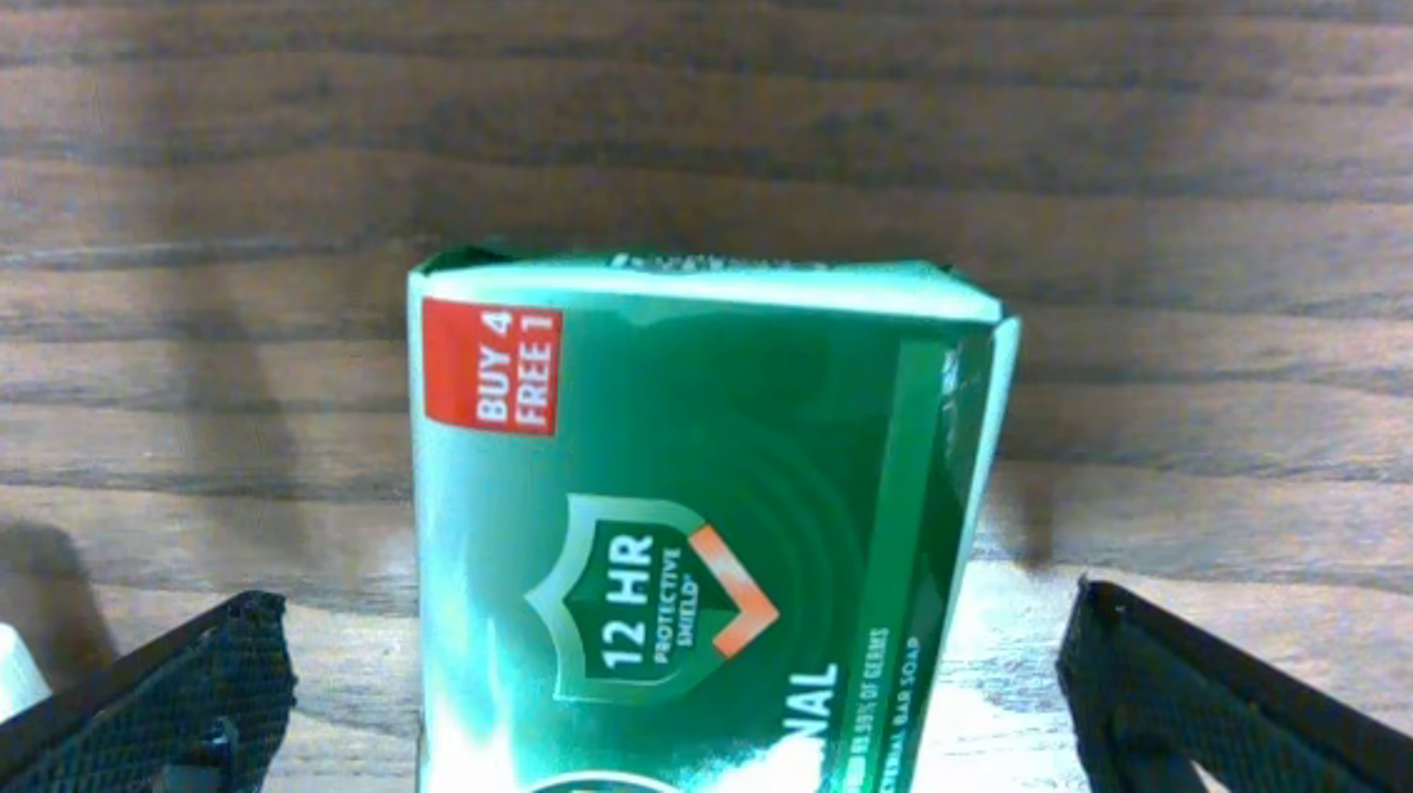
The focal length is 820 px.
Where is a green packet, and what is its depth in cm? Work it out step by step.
Position in the image: (706, 421)
Opposite edges: (418, 521), (974, 521)
Size in the image = 974 - 418 = 556 px
Real size: about 5.2 cm
Depth = focal length * real size / size in the image = 820 * 5.2 / 556 = 7.7 cm
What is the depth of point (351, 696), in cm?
11.3
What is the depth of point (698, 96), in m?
0.090
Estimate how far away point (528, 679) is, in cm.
7.7
